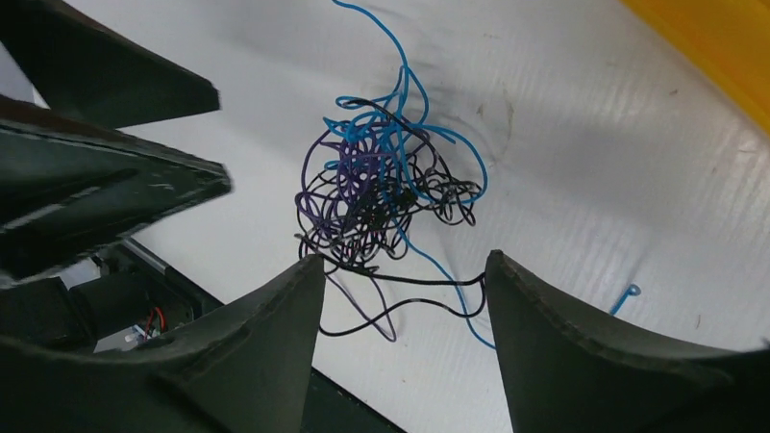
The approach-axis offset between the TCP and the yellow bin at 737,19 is 4.0 centimeters.
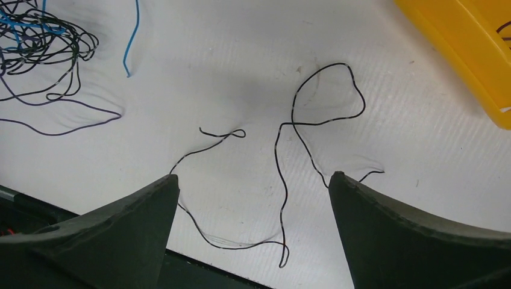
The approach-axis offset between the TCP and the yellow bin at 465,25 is 6.9 centimeters.
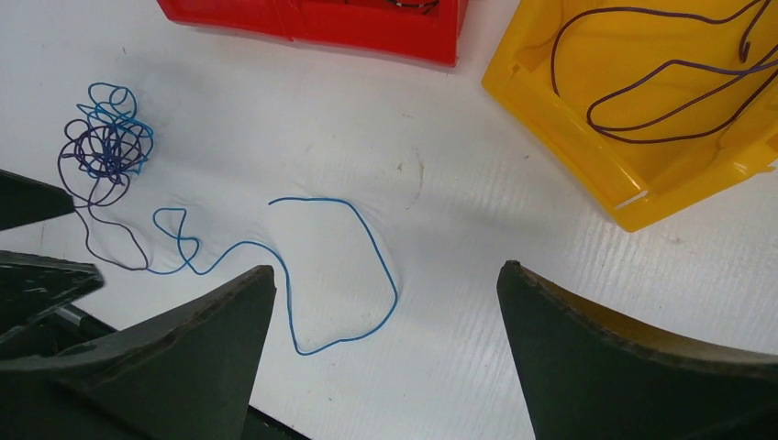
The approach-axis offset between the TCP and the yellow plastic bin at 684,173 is 5.4 centimeters.
